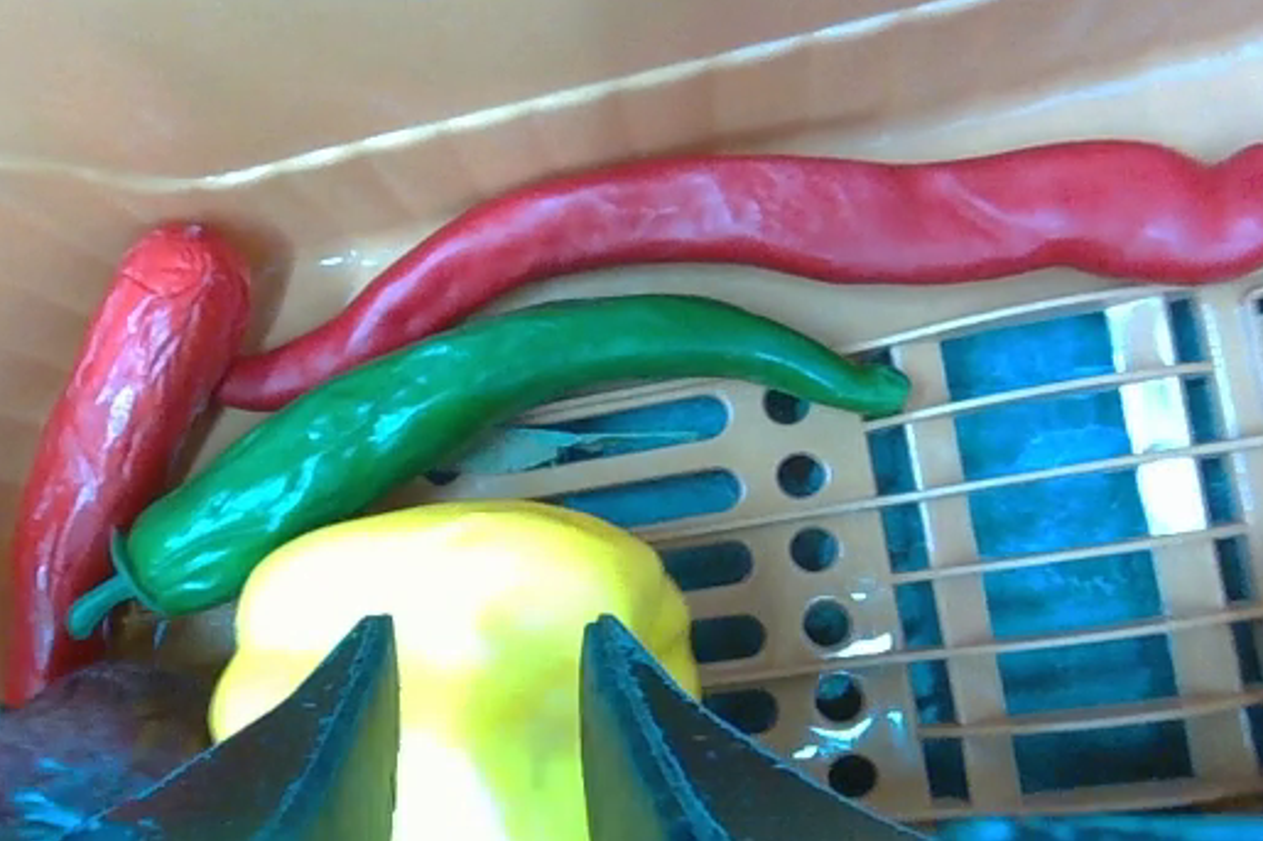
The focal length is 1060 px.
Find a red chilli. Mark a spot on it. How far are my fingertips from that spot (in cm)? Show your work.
Where the fingertips would meet: pixel (488, 635), depth ~ 15.0 cm
Red chilli: pixel (177, 310), depth ~ 21.2 cm
Ahead = object depth - fingertip depth = 21.2 - 15.0 = 6.2 cm
Right of the fingertips ~ -6.3 cm
Down from the fingertips ~ -5.8 cm
Total distance = sqrt(ahead**2 + right**2 + down**2) = sqrt(6.2**2 + (-6.3)**2 + (-5.8)**2) = 10.6 cm
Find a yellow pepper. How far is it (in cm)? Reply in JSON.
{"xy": [494, 574], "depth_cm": 16.9}
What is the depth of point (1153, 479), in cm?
20.5
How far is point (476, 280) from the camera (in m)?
0.22
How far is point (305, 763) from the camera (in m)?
0.09
